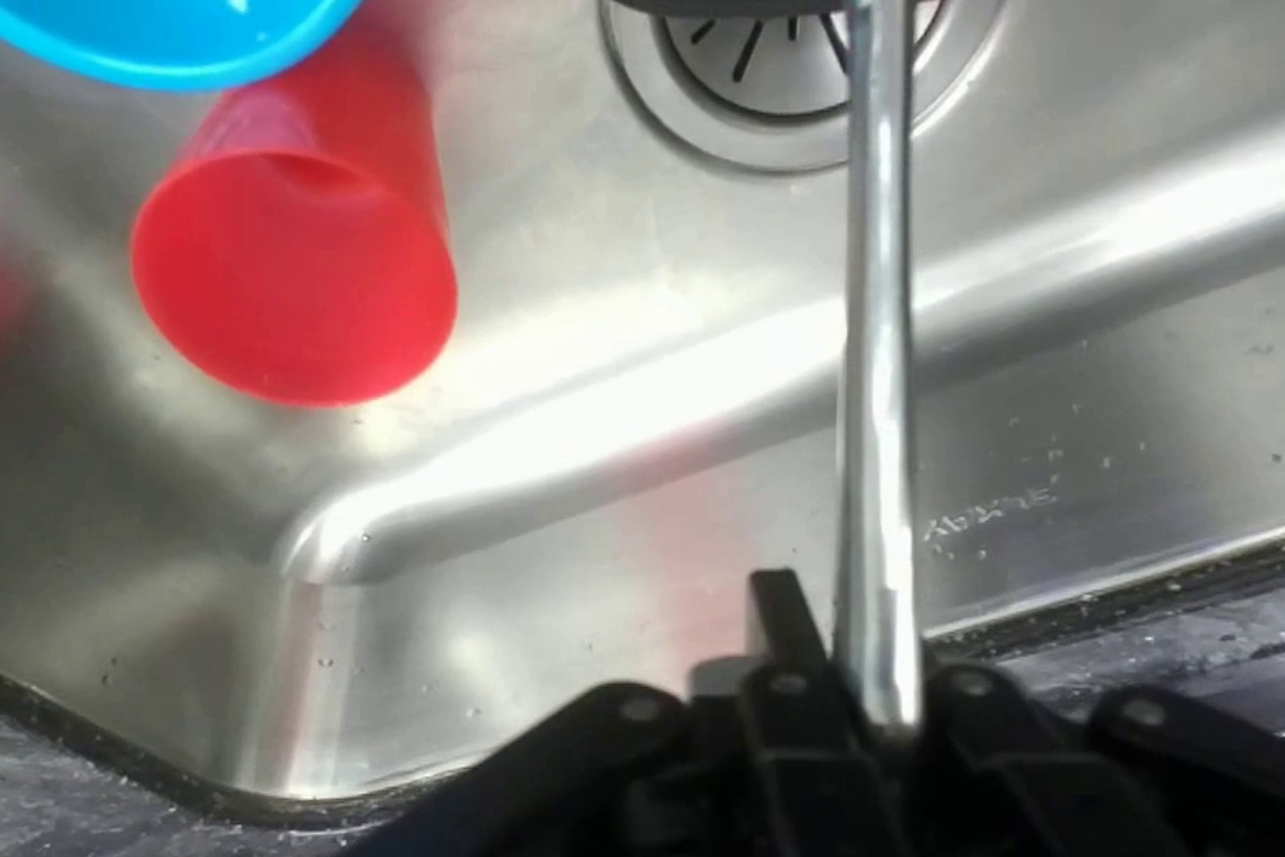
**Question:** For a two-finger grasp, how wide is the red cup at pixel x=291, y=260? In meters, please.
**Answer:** 0.080 meters

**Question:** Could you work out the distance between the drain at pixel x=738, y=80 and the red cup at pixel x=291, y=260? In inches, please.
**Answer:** 5.7 inches

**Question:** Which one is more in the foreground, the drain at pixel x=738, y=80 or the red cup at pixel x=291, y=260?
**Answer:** the red cup

